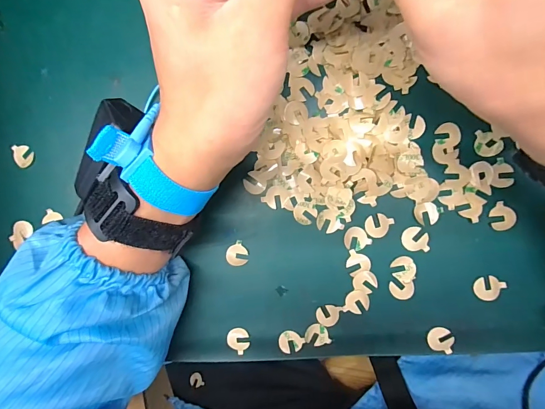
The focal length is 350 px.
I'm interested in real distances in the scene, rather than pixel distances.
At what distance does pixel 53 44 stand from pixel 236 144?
0.212 meters

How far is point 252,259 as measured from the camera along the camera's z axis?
26.6 cm

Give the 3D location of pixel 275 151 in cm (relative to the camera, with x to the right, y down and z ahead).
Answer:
(0.2, -4.0, 25.9)

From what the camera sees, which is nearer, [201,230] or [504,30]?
[504,30]

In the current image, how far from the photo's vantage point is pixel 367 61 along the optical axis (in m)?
0.244

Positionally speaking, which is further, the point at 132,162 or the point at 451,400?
the point at 451,400

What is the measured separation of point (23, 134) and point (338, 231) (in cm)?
26.8

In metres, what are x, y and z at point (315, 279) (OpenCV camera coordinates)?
(0.032, 0.056, 0.262)

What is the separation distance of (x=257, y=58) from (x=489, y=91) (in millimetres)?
98

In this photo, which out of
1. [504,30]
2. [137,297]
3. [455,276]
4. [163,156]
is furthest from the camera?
[455,276]

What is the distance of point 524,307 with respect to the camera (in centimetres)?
25.1

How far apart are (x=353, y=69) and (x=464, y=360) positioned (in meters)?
0.394

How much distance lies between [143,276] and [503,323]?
9.95 inches

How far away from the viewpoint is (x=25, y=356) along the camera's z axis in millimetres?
208

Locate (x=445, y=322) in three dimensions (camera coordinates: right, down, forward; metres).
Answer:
(0.125, 0.086, 0.256)

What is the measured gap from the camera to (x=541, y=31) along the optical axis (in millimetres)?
124

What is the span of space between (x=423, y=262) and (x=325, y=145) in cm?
11.0

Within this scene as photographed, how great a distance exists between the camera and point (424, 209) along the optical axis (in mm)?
253

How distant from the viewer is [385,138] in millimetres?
252

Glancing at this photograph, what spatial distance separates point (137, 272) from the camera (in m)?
0.211

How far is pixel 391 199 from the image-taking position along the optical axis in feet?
0.835

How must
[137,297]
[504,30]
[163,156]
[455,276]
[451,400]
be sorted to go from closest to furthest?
[504,30]
[163,156]
[137,297]
[455,276]
[451,400]

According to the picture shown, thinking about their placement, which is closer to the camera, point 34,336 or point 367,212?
point 34,336
